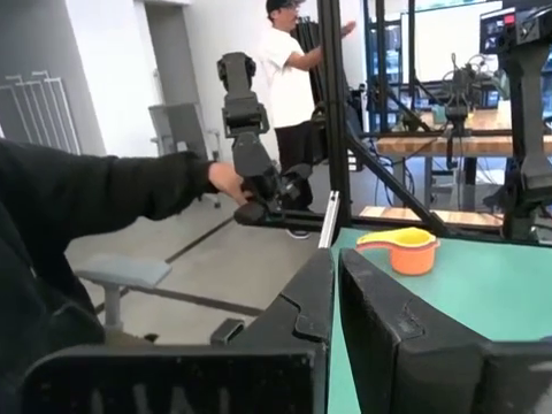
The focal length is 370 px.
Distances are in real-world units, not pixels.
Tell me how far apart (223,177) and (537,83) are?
0.558 metres

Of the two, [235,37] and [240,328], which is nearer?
[240,328]

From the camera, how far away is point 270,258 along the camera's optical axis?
104.82 inches

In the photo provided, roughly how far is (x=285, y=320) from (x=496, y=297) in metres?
0.610

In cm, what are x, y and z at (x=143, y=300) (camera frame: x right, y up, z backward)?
(-81.6, -58.1, -239.5)

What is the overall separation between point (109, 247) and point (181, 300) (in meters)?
1.257

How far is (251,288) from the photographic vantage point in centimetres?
231.7

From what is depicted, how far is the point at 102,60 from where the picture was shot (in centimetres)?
374.6

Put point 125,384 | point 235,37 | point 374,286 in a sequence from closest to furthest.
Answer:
1. point 125,384
2. point 374,286
3. point 235,37

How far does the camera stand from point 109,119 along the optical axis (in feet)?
12.538

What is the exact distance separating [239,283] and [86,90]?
2.541m

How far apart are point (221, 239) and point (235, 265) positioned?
49.1cm

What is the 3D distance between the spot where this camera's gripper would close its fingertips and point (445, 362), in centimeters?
6.6

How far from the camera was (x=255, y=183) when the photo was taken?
55.6 cm

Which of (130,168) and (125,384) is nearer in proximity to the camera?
(125,384)

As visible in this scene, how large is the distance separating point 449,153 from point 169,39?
388.7 centimetres

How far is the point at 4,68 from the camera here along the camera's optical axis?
11.913 ft

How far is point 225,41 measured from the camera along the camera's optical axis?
4.461m

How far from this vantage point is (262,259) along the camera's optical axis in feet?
8.742

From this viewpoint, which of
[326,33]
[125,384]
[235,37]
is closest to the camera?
[125,384]

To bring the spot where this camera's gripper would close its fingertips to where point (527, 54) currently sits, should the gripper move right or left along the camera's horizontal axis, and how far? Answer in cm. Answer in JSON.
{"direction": "right", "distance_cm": 40.7}

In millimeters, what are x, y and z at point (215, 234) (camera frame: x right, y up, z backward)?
(-500, -227, -3220)

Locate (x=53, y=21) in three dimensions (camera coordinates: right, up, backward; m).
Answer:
(-1.988, 1.670, -3.497)

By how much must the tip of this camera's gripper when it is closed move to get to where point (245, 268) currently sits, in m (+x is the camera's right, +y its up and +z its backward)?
(-0.220, -0.400, -2.469)

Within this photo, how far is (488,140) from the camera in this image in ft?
5.068

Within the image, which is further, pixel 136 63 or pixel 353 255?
pixel 136 63

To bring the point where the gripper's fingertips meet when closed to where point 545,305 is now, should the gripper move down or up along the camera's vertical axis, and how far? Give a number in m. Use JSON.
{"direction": "down", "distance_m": 0.129}
